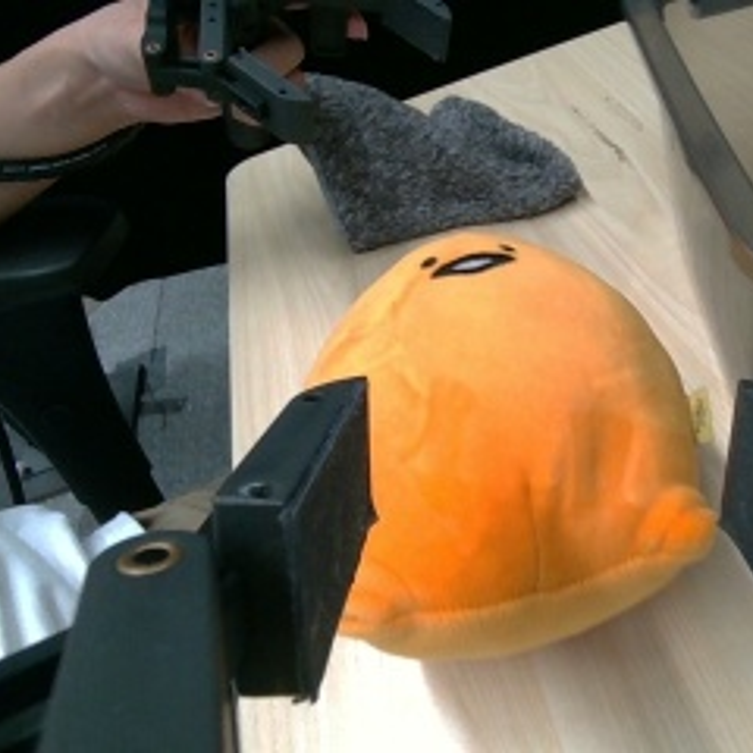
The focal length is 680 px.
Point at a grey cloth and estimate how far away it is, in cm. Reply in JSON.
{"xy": [434, 170], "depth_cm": 39.9}
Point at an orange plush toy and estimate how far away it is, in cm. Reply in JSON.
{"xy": [544, 519], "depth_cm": 17.1}
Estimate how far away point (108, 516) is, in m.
0.587
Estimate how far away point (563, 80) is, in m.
0.523
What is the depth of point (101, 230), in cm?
42.2
